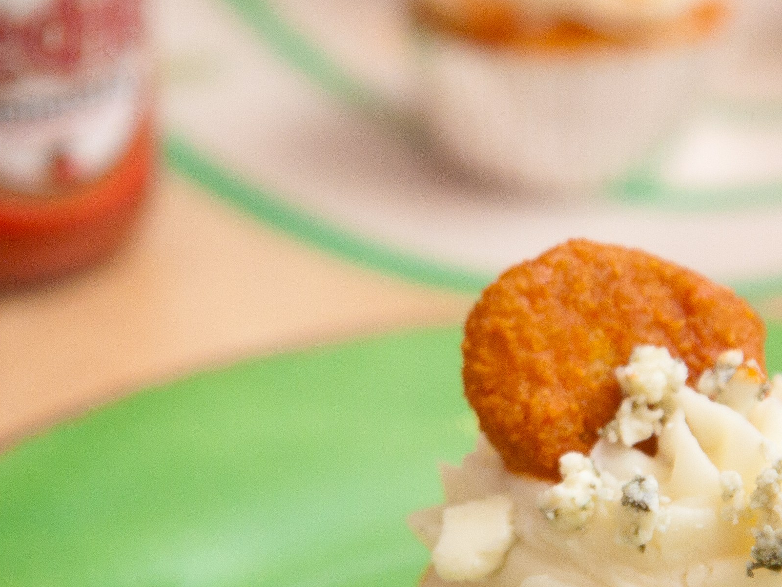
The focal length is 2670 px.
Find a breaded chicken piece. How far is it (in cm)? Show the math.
Position in the image: (585, 344)
Endpoints: (468, 398), (723, 286)
Span in pixels = √((723 - 468)² + (398 - 286)²) = 279 px
True span ≈ 3.9 cm
Distance = focal length × true span / span in pixels = 2670 × 3.9 / 279 = 37.3 cm
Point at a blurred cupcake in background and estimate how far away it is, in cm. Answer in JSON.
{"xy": [560, 10], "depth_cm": 57.6}
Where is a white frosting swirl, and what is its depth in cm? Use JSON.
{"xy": [686, 551], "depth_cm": 36.4}
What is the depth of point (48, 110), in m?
0.52
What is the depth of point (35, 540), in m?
0.44
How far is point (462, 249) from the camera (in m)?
0.58
